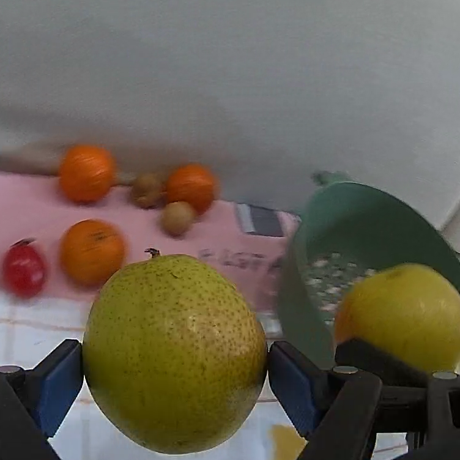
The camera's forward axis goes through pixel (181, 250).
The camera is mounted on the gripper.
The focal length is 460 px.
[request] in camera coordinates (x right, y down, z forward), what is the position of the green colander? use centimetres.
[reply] (16.9, 0.8, 38.6)
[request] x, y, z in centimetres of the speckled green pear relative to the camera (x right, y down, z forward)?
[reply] (-0.2, 2.9, 11.5)
